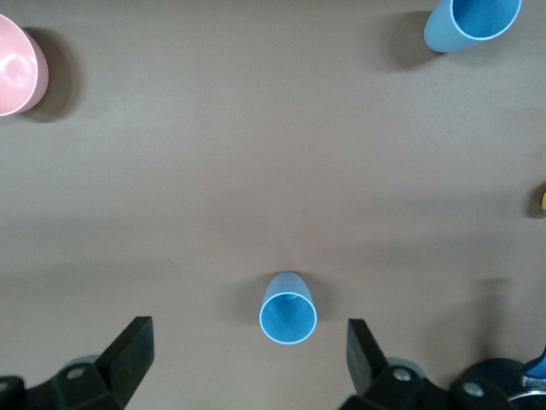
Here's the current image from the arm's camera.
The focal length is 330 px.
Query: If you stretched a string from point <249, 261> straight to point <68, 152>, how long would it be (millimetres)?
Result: roughly 334 millimetres
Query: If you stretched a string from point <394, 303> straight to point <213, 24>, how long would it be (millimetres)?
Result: roughly 518 millimetres
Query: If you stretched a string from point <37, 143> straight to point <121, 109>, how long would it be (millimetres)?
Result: roughly 149 millimetres
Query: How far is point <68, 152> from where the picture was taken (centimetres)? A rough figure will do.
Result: roughly 51 centimetres
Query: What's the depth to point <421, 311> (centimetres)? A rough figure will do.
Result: roughly 55 centimetres
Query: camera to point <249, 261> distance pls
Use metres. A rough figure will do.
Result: roughly 0.54 metres
